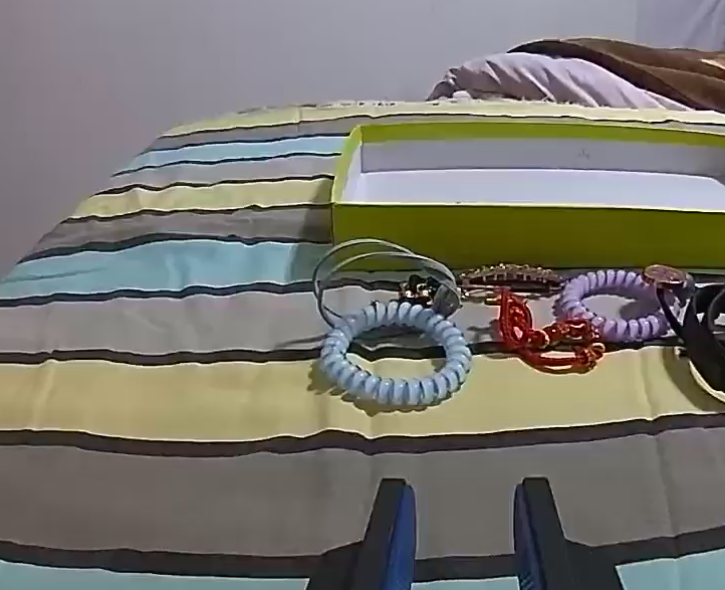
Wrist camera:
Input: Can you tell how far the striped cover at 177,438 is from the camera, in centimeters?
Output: approximately 20.4 centimeters
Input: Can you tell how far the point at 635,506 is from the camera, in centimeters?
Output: approximately 16.0 centimeters
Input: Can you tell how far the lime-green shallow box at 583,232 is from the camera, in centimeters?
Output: approximately 27.9 centimeters
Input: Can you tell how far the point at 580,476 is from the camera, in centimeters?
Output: approximately 17.4 centimeters
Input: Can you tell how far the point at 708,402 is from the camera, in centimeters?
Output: approximately 19.7 centimeters
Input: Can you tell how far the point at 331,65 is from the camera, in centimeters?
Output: approximately 145.4 centimeters
